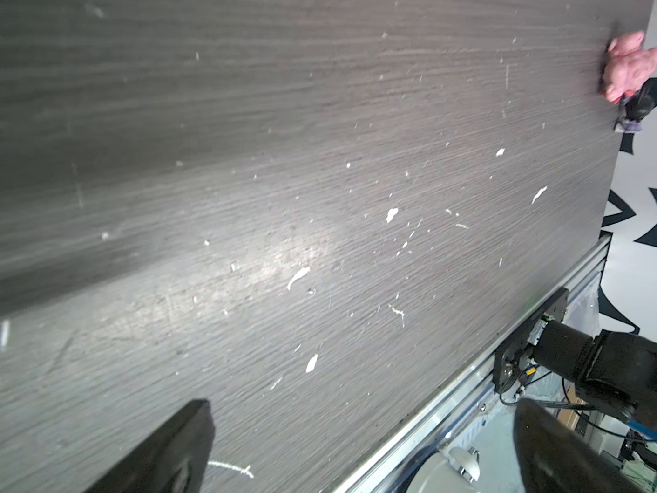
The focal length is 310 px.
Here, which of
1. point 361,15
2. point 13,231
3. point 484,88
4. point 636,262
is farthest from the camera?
point 636,262

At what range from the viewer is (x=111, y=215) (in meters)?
0.123

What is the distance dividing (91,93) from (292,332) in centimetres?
13.5

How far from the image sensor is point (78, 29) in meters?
0.105

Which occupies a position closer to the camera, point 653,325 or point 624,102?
point 624,102

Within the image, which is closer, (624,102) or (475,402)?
(475,402)

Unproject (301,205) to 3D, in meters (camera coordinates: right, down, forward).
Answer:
(-0.013, -0.021, 0.167)

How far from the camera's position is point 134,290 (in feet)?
0.440

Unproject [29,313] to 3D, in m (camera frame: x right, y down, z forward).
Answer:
(-0.103, 0.022, 0.118)

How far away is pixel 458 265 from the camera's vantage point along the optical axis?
0.898 ft

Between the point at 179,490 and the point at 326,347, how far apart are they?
126mm

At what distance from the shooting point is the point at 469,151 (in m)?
0.239

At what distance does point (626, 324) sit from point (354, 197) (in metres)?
0.719

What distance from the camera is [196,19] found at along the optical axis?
0.395 ft

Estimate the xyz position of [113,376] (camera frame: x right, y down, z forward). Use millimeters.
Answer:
(-88, 51, 139)

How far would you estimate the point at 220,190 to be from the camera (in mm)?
142

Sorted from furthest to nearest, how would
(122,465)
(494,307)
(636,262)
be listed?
(636,262) > (494,307) > (122,465)

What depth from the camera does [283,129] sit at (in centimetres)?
15.0

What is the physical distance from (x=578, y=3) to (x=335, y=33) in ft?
0.970

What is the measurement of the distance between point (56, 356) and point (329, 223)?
0.126m

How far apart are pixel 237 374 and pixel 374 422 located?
5.75 inches

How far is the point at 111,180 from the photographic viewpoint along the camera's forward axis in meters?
0.120

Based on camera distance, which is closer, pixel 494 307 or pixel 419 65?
pixel 419 65
